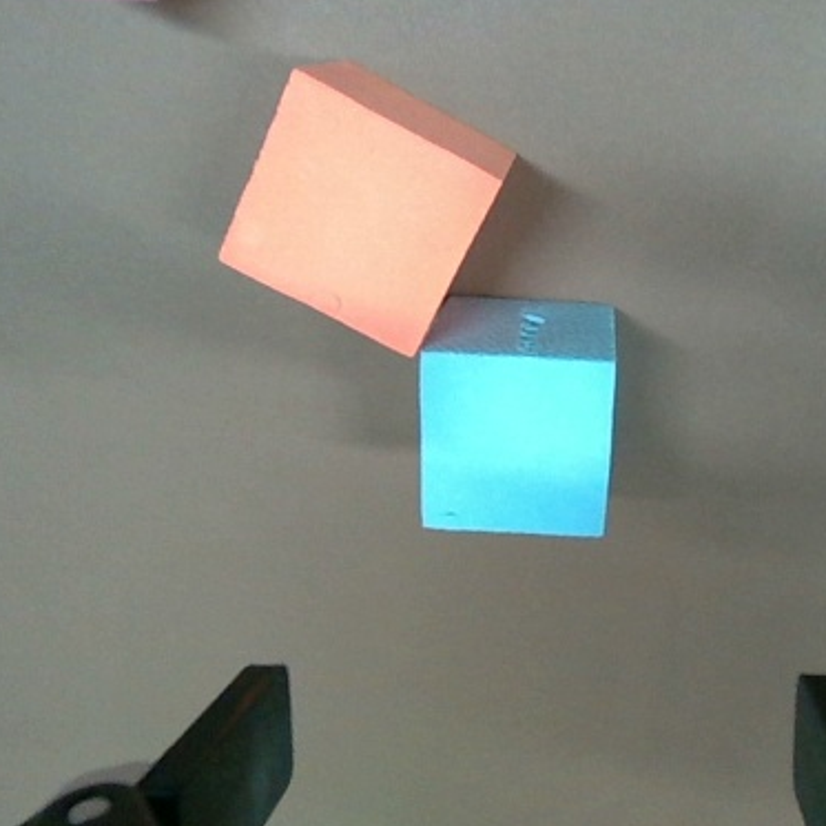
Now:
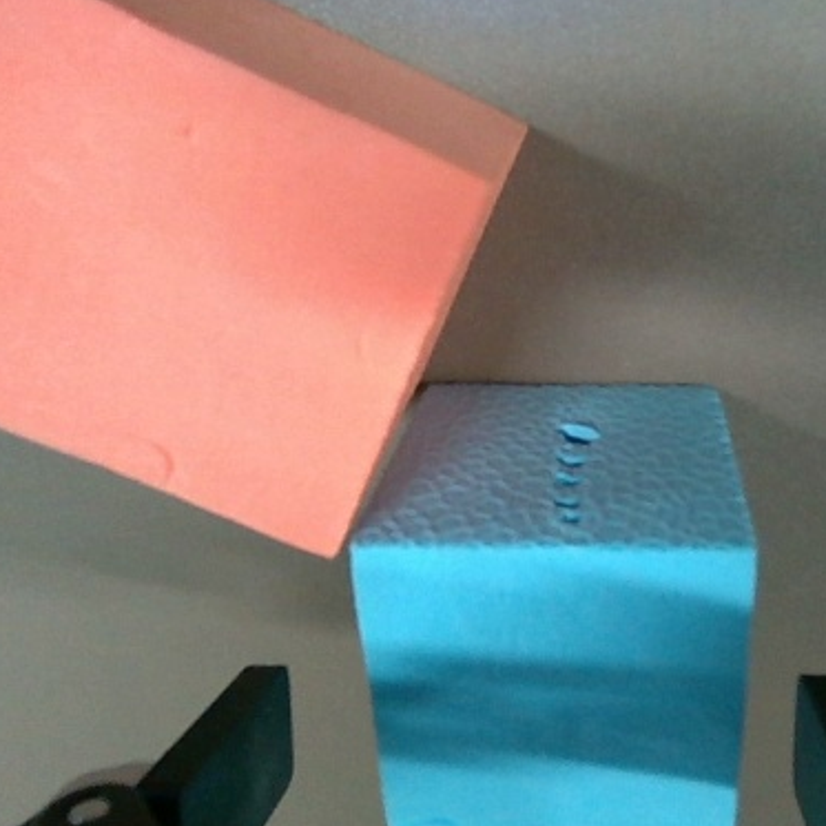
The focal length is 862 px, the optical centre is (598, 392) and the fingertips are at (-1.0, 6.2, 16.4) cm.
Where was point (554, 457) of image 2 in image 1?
[520, 327]
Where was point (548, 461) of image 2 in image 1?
[517, 328]
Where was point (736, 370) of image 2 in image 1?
[623, 296]
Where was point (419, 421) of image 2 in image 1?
[451, 311]
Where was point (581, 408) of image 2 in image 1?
[536, 309]
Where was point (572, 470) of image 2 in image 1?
[529, 333]
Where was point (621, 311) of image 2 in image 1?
[563, 260]
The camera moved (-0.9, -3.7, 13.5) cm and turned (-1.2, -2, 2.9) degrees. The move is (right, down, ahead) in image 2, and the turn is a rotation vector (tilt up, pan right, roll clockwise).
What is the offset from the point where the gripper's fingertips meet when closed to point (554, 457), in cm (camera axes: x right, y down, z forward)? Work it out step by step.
Same point in image 1: (520, 327)
Lens distortion: small
Corrected for the turn = (520, 327) rotated by (1.2, 2, -2.9) degrees = (546, 312)
Disparity in y = 312 - 457 = -145 px
Pixels from centre = 312 - 392 = -80 px
Depth = (focal length × move down - pixels from centre × move ahead) / disparity = (862 × (-3.7) - (-80) × 13.5) / (-145) = (-3189.4 - (-1080)) / (-145) = -2109.4 / (-145) = 14.5 cm
Right of the camera = (x - centre x) × depth / focal length = (554 - 598) × 14.5 / 862 = -0.7 cm
Down from the camera = (y - centre y) × depth / focal length = (457 - 392) × 14.5 / 862 = 1.1 cm
Offset = (right, down, depth) - fingertips = (-0.7, 1.1, 14.5) - (-1.0, 6.2, 16.4) = (0.3, -5.1, -1.9) cm
Between the fingers? no
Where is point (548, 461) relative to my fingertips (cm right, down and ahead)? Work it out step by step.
Same point in image 1: (517, 328)
Lens distortion: small
Corrected for the turn = (517, 328) rotated by (1.2, 2, -2.9) degrees = (544, 313)
Disparity in y = 313 - 461 = -148 px
Pixels from centre = 313 - 392 = -79 px
Depth = (focal length × move down - pixels from centre × move ahead) / disparity = (862 × (-3.7) - (-79) × 13.5) / (-148) = (-3189.4 - (-1066.5)) / (-148) = -2122.9 / (-148) = 14.3 cm
Right of the camera = (x - centre x) × depth / focal length = (548 - 598) × 14.3 / 862 = -0.8 cm
Down from the camera = (y - centre y) × depth / focal length = (461 - 392) × 14.3 / 862 = 1.1 cm
Offset = (right, down, depth) - fingertips = (-0.8, 1.1, 14.3) - (-1.0, 6.2, 16.4) = (0.2, -5.1, -2.1) cm
Between the fingers? no
